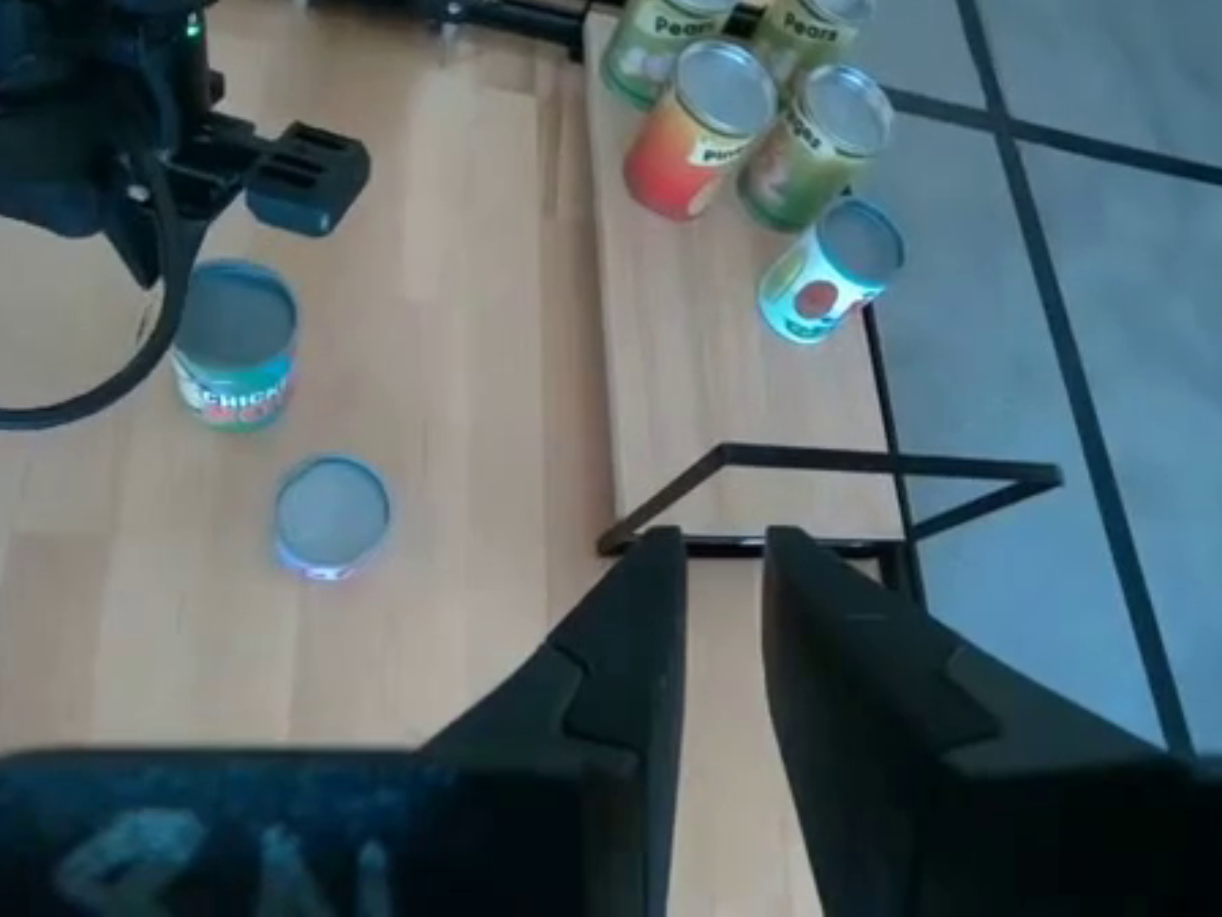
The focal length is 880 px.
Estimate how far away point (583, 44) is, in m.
0.70
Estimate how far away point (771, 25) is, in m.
0.64
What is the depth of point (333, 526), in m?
0.48
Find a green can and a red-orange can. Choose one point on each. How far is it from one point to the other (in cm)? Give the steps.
Green can: pixel (826, 140), depth ≈ 56.5 cm
Red-orange can: pixel (711, 115), depth ≈ 53.1 cm
Offset in the image plane ≈ 7.7 cm
Depth offset = 56.5 - 53.1 = 3.4 cm
Straight-line distance = √(offset in the image plane² + depth offset²) = √(7.7² + 3.4²) = 8.4 cm
